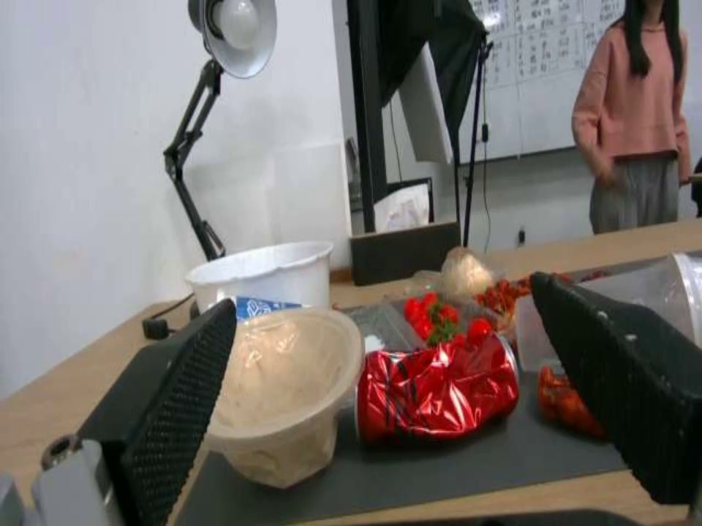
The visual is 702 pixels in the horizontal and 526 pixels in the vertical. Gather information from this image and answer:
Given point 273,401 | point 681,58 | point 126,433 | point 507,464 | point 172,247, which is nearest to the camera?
point 126,433

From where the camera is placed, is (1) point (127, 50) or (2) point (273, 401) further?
(1) point (127, 50)

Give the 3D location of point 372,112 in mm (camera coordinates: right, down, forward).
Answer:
(50, -308, 931)

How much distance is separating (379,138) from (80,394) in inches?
29.50

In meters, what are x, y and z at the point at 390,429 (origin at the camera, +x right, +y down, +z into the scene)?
(0.028, 0.088, 0.264)

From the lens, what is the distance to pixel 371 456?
10.90 inches

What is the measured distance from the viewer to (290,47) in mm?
774

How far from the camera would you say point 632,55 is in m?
1.505

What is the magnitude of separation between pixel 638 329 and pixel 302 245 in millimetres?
583

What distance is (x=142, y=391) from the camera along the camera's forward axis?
0.073 metres

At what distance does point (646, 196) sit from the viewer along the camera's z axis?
1.604m

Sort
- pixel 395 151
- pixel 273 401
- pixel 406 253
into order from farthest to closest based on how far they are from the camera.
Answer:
pixel 395 151 > pixel 406 253 > pixel 273 401

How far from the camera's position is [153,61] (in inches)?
30.21

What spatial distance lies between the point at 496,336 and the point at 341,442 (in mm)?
143

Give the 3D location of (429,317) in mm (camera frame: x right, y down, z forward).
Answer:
(95, 44, 445)

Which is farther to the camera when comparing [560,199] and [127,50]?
[560,199]

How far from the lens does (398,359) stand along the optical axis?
0.960ft

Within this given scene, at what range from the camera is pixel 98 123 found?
2.559 ft

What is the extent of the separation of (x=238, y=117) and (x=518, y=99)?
7.615 ft

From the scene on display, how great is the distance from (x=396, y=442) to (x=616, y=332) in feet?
0.739

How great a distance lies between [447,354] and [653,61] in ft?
6.017

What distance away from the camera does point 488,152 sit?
2.563 m
